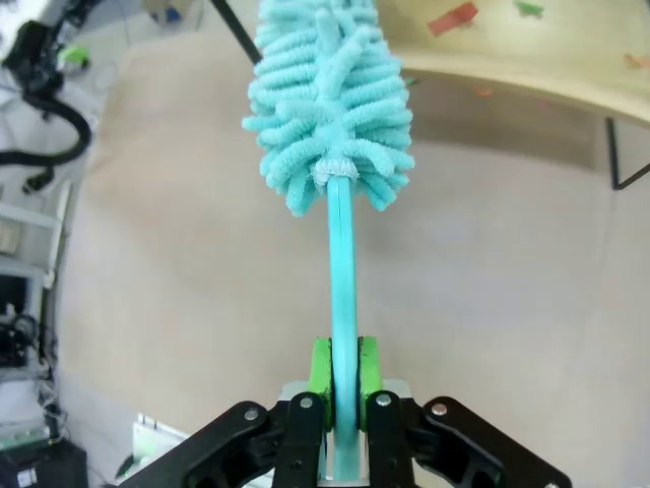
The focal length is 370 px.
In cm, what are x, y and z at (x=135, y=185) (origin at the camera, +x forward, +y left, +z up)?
(55.1, 29.4, 11.3)

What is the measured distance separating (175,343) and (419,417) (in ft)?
1.502

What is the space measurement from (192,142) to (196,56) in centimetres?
16.9

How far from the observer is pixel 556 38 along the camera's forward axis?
0.721 feet

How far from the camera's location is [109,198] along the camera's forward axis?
1.875 ft

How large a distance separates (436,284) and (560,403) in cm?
19.8

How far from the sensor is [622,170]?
31.6cm

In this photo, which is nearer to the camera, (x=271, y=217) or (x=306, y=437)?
(x=306, y=437)

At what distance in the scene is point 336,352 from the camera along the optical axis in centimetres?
12.5

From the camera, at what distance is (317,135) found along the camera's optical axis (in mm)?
137

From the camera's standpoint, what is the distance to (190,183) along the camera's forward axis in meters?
0.509

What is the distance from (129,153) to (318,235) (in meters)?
0.380

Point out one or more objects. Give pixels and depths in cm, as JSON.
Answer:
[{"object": "teal duster", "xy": [330, 102], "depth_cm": 13.7}]

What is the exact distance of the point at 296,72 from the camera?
13.9 cm

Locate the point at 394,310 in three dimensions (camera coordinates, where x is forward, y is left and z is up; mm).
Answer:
(393, -86, -61)

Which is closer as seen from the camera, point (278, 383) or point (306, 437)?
point (306, 437)

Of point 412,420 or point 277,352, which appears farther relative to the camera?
point 277,352

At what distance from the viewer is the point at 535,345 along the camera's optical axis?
13.23 inches
